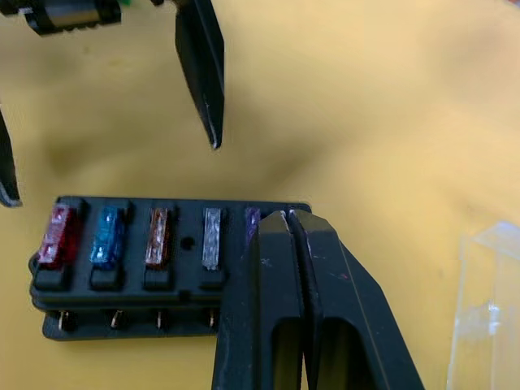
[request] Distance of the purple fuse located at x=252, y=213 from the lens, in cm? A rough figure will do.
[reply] Roughly 12 cm from the viewpoint.
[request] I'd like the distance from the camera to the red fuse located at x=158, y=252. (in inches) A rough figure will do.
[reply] Approximately 4 in.
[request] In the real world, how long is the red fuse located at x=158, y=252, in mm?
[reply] around 22 mm
